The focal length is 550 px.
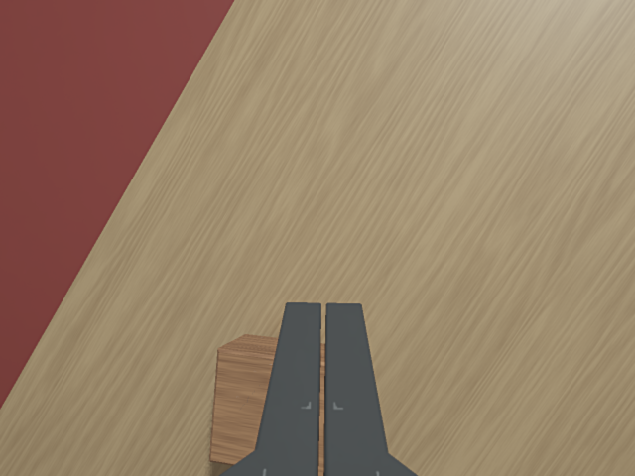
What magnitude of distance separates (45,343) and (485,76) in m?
0.24

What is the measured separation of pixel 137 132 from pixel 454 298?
0.541 ft

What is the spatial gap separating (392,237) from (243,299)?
0.07 meters

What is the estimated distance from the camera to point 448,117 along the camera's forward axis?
0.23 metres

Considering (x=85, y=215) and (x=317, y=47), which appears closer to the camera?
(x=317, y=47)

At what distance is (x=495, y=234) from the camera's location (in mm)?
228

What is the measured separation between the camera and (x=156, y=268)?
25.9 cm

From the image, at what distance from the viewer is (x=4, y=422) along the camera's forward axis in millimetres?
276

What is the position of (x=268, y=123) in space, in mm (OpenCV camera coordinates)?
(-22, -52, 248)

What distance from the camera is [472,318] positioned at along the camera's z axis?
230 mm

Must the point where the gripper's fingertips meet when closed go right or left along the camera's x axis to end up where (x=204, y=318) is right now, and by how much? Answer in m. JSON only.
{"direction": "left", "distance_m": 0.053}

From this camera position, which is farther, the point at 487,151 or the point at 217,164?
the point at 217,164

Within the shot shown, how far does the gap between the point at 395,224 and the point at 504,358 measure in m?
0.07

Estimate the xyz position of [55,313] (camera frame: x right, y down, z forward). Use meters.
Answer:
(-0.128, 0.037, 0.270)

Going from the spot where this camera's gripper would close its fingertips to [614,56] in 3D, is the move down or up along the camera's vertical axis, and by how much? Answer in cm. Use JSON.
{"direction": "up", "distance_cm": 9.5}

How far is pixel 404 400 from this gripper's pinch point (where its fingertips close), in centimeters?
12.6

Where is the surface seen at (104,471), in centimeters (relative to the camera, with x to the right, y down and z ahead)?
(-10.2, 11.2, 26.4)

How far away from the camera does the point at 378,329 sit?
23.8cm

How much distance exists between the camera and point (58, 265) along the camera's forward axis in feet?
0.89

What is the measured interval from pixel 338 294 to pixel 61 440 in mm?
156

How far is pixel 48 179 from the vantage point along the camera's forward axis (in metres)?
0.27

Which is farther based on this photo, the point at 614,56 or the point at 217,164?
the point at 217,164

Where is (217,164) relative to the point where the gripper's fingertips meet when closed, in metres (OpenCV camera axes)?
(-0.047, -0.056, 0.129)

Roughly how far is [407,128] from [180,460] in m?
0.18

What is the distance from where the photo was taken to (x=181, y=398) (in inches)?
10.10
